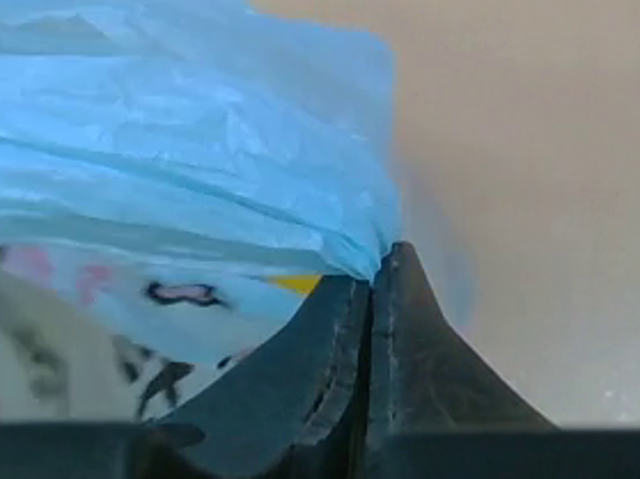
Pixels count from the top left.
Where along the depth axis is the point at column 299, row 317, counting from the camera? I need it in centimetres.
11.2 cm.
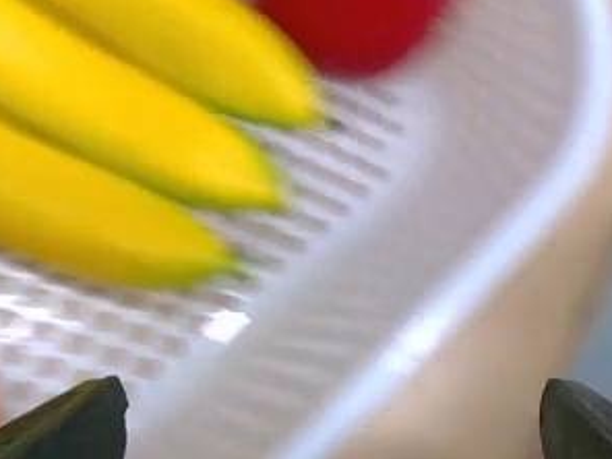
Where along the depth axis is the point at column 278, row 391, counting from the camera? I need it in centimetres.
25.3 cm.
